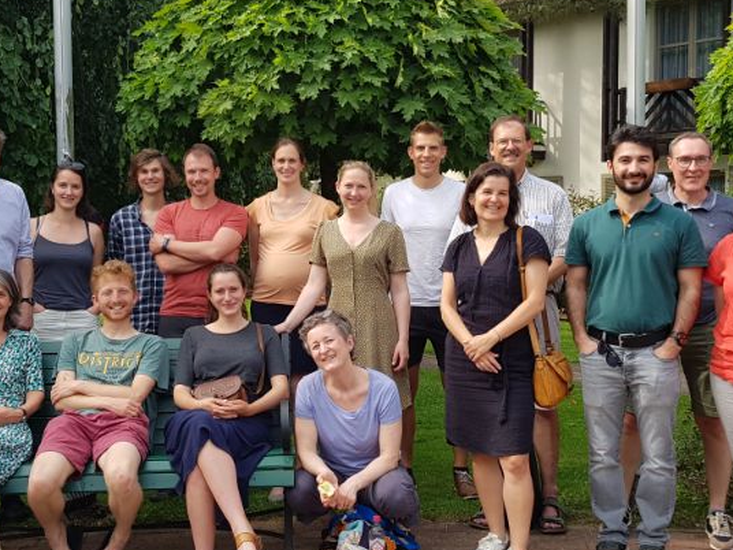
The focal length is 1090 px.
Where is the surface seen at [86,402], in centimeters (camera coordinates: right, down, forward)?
(-131, 60, 510)

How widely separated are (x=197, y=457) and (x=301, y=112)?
2648mm

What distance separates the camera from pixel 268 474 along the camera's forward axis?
4.94m

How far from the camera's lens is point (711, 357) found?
492cm

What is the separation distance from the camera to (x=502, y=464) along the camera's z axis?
4.94m

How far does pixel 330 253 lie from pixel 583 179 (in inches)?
616

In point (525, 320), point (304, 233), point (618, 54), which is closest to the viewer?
point (525, 320)

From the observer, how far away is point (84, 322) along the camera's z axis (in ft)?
19.2

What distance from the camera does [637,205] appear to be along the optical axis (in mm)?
4926

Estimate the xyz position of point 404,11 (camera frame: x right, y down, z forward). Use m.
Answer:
(0.23, -1.59, 6.61)

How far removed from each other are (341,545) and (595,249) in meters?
1.78

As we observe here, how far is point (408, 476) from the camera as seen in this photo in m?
5.08

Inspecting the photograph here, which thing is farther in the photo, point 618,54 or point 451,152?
point 618,54

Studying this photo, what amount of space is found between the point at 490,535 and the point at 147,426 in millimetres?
1705

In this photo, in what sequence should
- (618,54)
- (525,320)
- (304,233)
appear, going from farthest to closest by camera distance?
(618,54), (304,233), (525,320)

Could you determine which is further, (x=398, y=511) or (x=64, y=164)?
(x=64, y=164)

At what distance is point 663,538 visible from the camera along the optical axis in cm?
499

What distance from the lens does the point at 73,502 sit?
560 centimetres

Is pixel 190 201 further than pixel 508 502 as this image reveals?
Yes

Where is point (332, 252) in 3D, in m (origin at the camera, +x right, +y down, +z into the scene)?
(-0.17, -0.11, 5.57)

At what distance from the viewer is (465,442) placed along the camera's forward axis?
16.6 ft

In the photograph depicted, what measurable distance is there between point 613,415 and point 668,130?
14.2 metres

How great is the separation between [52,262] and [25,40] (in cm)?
393
